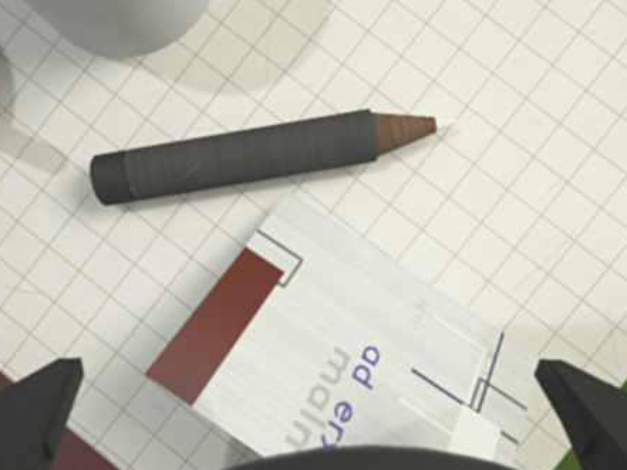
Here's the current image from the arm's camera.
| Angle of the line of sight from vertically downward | 3° |
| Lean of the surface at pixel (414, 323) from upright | 52° |
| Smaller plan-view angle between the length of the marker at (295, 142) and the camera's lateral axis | 9° |
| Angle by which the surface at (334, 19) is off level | 0° |
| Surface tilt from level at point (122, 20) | 90° |
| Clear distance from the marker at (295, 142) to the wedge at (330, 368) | 0.7cm |
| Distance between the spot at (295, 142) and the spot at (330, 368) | 7.7cm |
